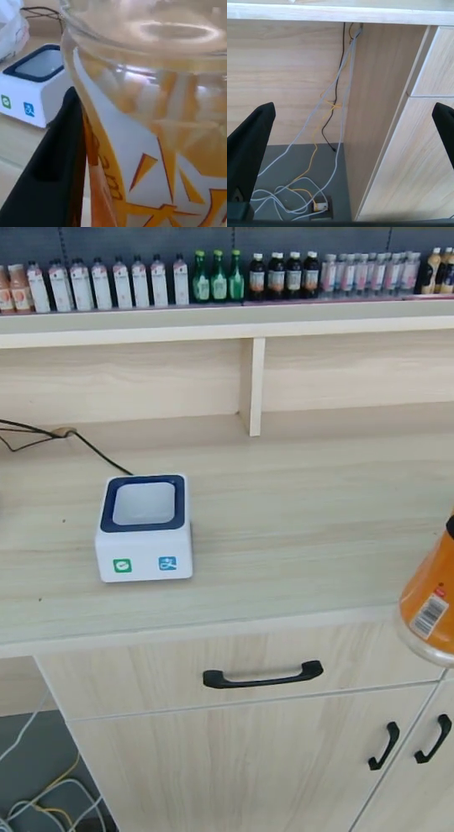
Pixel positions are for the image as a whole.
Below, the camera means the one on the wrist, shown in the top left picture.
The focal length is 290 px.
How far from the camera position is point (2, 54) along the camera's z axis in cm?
58.3

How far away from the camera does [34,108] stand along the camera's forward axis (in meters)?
0.361

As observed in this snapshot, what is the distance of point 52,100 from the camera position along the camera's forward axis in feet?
1.199

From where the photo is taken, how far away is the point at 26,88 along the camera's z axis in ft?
1.173

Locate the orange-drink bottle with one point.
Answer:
(183, 113)

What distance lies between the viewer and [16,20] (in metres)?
0.609

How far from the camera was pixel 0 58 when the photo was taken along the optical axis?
586 mm

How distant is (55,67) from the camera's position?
386mm

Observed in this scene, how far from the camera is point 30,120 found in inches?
14.75
